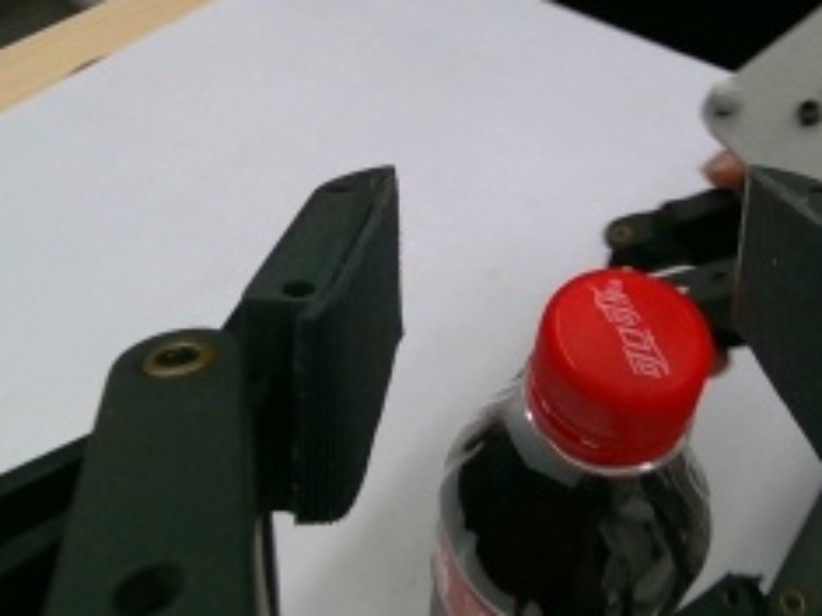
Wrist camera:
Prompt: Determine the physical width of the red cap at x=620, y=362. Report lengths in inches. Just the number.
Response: 1.1

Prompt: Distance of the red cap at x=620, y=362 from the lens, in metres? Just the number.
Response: 0.128

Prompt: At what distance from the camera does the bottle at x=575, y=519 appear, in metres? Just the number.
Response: 0.148

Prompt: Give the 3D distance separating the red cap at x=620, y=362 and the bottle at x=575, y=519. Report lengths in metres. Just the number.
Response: 0.040

